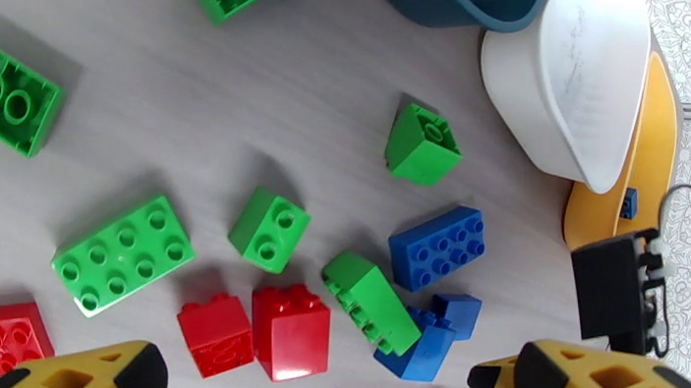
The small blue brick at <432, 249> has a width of 36 mm.
